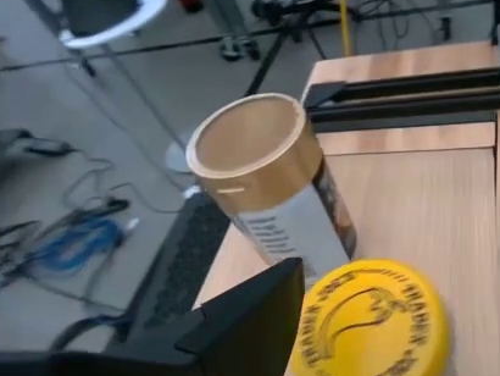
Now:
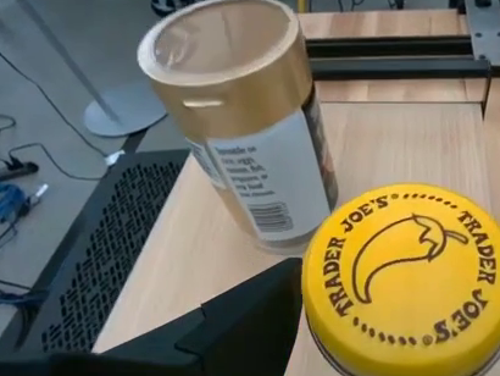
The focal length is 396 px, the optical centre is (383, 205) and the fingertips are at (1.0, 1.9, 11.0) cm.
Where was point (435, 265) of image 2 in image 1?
[380, 329]
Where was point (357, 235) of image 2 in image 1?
[329, 303]
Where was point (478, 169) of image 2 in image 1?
[486, 213]
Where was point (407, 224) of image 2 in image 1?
[366, 295]
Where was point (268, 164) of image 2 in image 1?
[287, 228]
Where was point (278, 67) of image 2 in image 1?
[288, 155]
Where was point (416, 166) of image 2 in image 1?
[431, 212]
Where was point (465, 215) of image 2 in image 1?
[408, 288]
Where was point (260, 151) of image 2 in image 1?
[279, 219]
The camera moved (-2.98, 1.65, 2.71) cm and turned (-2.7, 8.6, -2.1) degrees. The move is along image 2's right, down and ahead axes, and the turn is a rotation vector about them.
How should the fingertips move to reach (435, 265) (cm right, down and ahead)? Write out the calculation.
Same point in image 1: (380, 329)
Lens distortion: small
Corrected for the turn = (380, 329) rotated by (2.7, -8.6, 2.1) degrees = (316, 309)
Parallax in x = 316 - 435 = -119 px
Pixels from centre = 316 - 383 = -67 px
Depth = (focal length · move right - pixels from centre · move ahead) / parallax = (396 · (-2.98) - (-67) · 2.71) / (-119) = (-1180.08 - (-181.57)) / (-119) = -998.51 / (-119) = 8.4 cm
Right of the camera = (x - centre x) · depth / focal length = (435 - 383) · 8.4 / 396 = 1.1 cm
Down from the camera = (y - centre y) · depth / focal length = (265 - 205) · 8.4 / 396 = 1.3 cm
From the fingertips = (right, down, depth) - fingertips = (1.1, 1.3, 8.4) - (1.0, 1.9, 11.0) = (0.1, -0.6, -2.6) cm
Between the fingers? maybe
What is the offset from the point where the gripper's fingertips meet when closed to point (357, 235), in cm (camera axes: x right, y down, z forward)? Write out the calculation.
Same point in image 1: (329, 303)
Lens distortion: small
Corrected for the turn = (329, 303) rotated by (2.7, -8.6, 2.1) degrees = (264, 283)
Parallax in x = 264 - 357 = -93 px
Pixels from centre = 264 - 383 = -119 px
Depth = (focal length · move right - pixels from centre · move ahead) / parallax = (396 · (-2.98) - (-119) · 2.71) / (-93) = (-1180.08 - (-322.49)) / (-93) = -857.59 / (-93) = 9.2 cm
Right of the camera = (x - centre x) · depth / focal length = (357 - 383) · 9.2 / 396 = -0.6 cm
Down from the camera = (y - centre y) · depth / focal length = (235 - 205) · 9.2 / 396 = 0.7 cm
From the fingertips = (right, down, depth) - fingertips = (-0.6, 0.7, 9.2) - (1.0, 1.9, 11.0) = (-1.6, -1.2, -1.8) cm
Between the fingers? maybe
